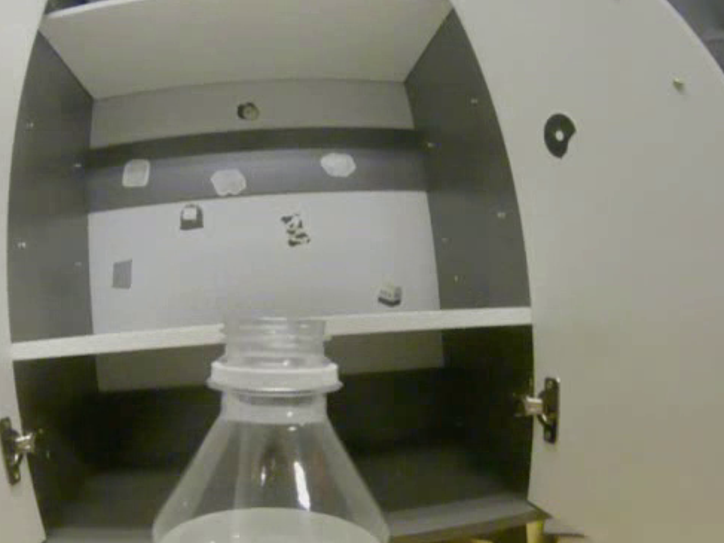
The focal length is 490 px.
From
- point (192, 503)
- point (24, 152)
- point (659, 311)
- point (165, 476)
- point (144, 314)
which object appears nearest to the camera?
point (192, 503)

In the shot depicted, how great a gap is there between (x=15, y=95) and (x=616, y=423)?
1.919 ft

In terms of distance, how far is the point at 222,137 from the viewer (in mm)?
637

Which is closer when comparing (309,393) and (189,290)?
(309,393)

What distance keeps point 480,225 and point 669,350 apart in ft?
0.992

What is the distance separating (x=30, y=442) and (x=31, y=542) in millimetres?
97

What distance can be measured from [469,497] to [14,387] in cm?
41.7

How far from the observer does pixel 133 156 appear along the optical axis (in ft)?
1.981

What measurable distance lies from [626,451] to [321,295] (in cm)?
44.6

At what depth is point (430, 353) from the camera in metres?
0.609

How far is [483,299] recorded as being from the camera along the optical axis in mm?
520

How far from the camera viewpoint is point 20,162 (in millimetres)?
360

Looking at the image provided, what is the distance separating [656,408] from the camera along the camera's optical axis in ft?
0.811

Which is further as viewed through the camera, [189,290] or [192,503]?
[189,290]

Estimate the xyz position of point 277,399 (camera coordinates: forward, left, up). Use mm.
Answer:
(104, 19, -33)

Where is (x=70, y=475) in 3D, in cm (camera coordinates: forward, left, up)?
(36.7, 29.0, -22.2)

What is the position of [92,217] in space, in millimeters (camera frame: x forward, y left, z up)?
(576, 358, 101)

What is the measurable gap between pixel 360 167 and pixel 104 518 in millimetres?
590

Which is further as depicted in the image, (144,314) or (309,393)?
(144,314)

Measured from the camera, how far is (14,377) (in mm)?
299

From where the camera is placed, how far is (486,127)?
482mm

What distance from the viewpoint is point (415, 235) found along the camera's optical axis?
677 mm

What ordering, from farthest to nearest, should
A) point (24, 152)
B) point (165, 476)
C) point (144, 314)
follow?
point (144, 314) → point (165, 476) → point (24, 152)
